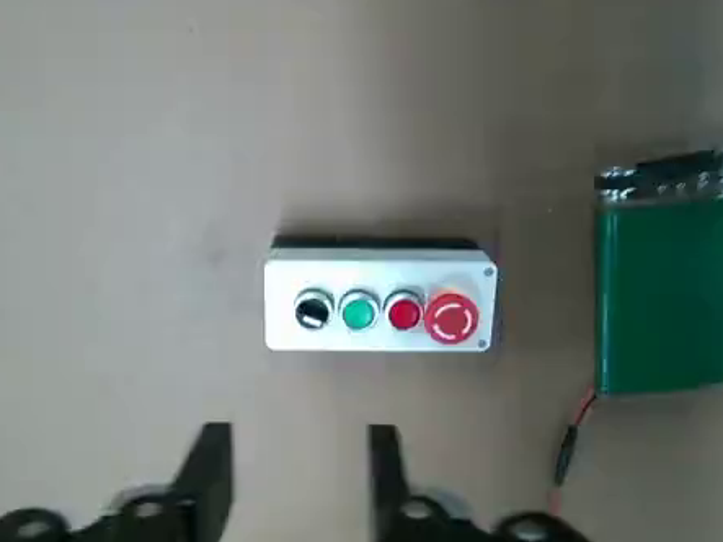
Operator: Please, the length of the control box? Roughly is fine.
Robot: Roughly 0.17m at its longest.
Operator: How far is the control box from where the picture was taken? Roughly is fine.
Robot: About 0.46m.
